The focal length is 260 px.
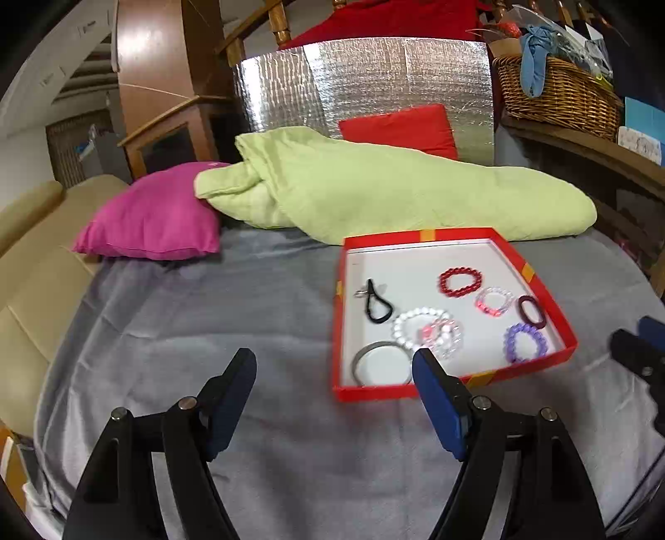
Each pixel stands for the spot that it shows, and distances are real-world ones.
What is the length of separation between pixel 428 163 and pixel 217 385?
46.5 cm

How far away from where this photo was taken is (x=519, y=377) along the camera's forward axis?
0.194 meters

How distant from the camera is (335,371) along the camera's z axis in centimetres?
23.0

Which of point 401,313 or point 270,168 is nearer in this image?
point 401,313

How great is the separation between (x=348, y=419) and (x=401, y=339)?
10.2 centimetres

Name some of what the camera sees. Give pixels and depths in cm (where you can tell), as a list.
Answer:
- wicker basket (557, 96)
- white bead bracelet (401, 327)
- silver bangle (364, 351)
- red tray (545, 290): 23.8 cm
- purple bead bracelet (510, 342)
- pink pillow (153, 219): 43.6 cm

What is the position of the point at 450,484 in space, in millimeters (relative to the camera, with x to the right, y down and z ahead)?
(94, 158, 140)

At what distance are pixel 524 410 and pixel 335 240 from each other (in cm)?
39.0

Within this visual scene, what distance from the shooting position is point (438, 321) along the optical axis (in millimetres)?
270

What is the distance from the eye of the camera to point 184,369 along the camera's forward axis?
0.281m

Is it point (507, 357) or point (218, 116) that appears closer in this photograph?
point (507, 357)

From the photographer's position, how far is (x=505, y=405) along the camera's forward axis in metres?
0.179

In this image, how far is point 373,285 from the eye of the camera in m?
0.350

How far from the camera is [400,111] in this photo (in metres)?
0.761

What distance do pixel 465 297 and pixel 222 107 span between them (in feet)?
3.400

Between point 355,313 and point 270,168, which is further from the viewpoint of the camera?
point 270,168

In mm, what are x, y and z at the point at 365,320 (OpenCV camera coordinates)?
(39, 42, 303)

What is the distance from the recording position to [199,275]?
48.8cm
